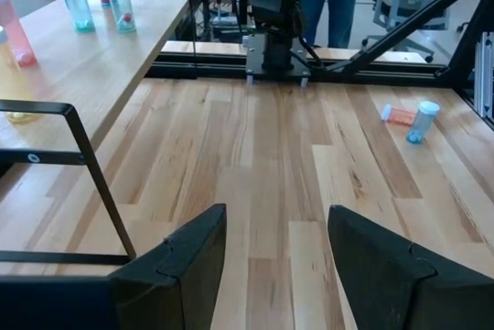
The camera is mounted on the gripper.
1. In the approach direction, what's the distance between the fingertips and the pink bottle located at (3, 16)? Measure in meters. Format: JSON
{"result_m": 0.191}
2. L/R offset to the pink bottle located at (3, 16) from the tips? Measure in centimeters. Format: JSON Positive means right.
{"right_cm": -23.4}
